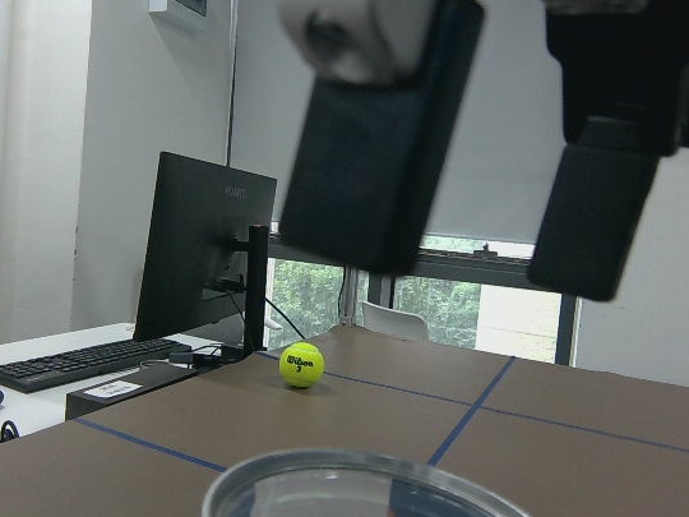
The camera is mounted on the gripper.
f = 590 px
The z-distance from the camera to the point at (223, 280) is 4.0 feet.
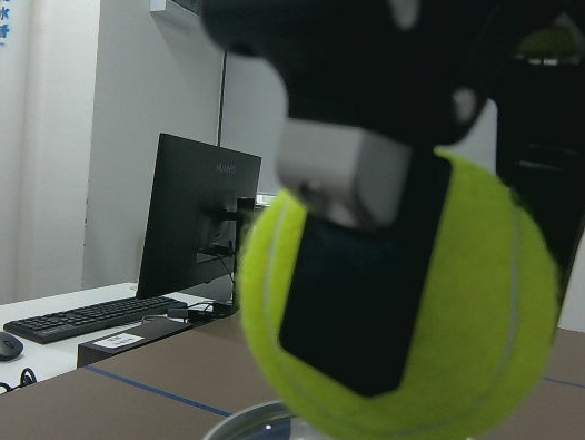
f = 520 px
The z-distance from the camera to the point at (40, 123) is 7.7 feet.
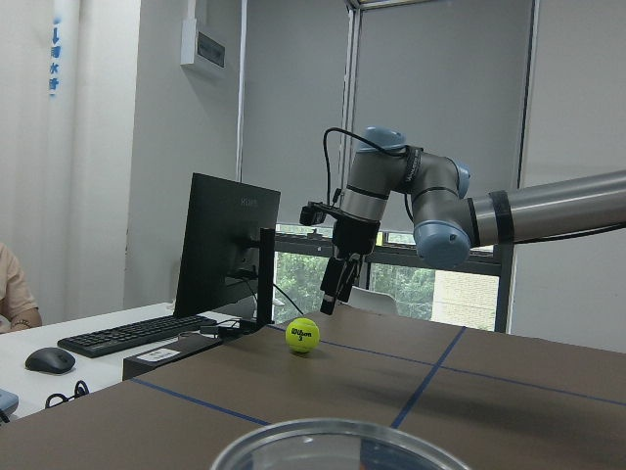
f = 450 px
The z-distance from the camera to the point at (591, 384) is 2.8 feet.
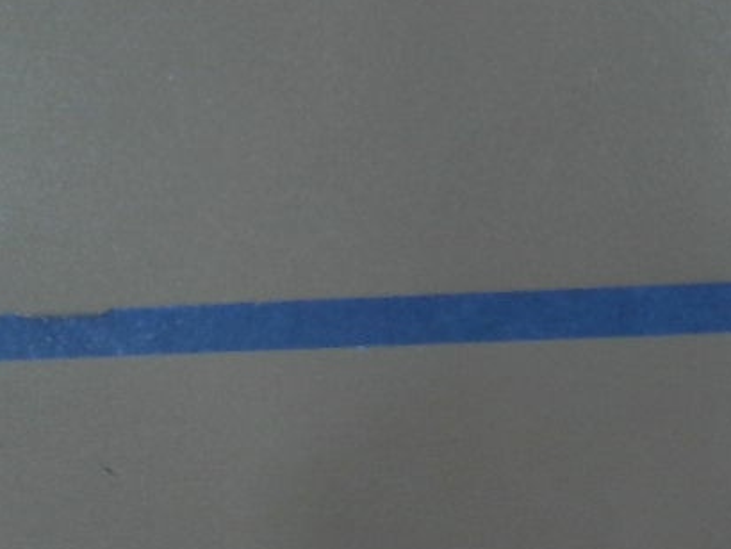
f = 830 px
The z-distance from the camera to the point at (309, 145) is 0.6 feet.
